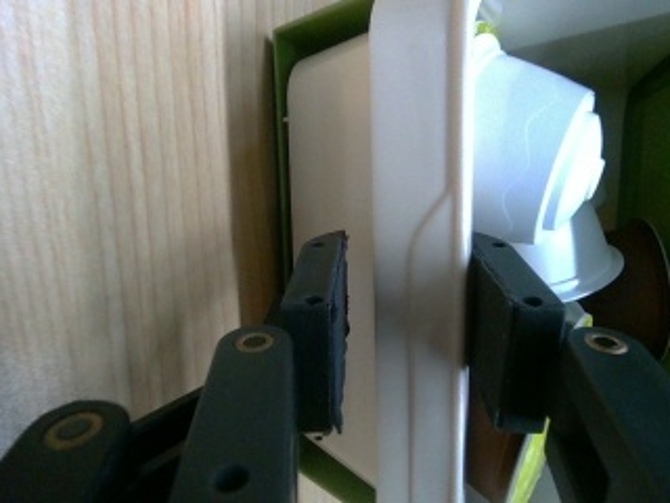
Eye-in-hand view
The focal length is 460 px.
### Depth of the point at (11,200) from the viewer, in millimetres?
71 mm

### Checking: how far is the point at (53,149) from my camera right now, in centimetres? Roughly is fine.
8 cm

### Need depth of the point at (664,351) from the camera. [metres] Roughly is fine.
0.14 m

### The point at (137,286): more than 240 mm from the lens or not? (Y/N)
N

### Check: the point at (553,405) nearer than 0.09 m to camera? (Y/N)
Y

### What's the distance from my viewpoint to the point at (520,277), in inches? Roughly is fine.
3 in

